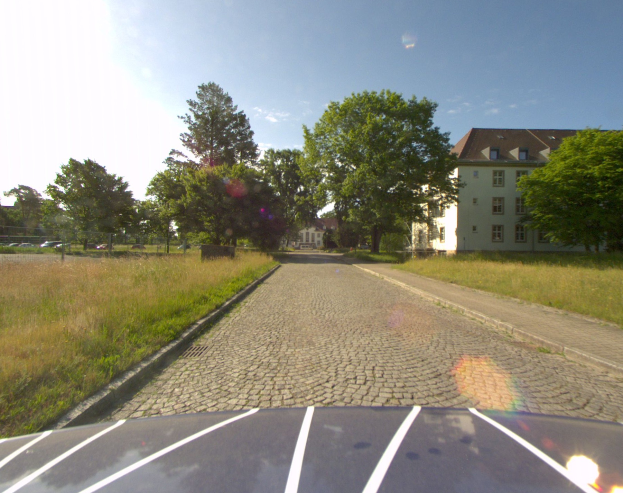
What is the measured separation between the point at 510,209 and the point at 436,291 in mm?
35005

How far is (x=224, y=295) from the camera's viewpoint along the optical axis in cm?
929

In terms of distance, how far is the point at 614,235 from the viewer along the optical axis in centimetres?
3164

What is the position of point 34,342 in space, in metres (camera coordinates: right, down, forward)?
(-3.65, 1.25, 4.12)

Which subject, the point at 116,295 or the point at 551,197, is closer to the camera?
the point at 116,295

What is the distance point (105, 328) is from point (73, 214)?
39.6 m

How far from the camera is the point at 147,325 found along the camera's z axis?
547 cm

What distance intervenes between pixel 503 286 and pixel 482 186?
3405 cm

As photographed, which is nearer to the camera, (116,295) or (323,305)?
(116,295)

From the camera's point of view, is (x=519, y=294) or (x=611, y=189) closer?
(x=519, y=294)

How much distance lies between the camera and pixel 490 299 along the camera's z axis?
973 cm

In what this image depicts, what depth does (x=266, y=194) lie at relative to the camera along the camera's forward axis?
36577 millimetres

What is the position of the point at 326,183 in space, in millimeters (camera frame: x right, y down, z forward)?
(1626, -7036, 35425)

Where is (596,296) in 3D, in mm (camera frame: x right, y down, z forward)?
(7041, 1235, 7761)

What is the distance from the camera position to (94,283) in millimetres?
8012

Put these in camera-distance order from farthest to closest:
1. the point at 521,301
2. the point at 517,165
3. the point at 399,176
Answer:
1. the point at 517,165
2. the point at 399,176
3. the point at 521,301

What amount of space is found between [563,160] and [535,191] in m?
3.86

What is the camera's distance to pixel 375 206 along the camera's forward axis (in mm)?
32393

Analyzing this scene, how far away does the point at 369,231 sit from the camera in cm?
3572

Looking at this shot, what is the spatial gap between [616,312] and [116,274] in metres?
12.6

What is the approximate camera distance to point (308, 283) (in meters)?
13.7

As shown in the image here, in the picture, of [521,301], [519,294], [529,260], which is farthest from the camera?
[529,260]

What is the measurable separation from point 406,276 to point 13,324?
1557 cm
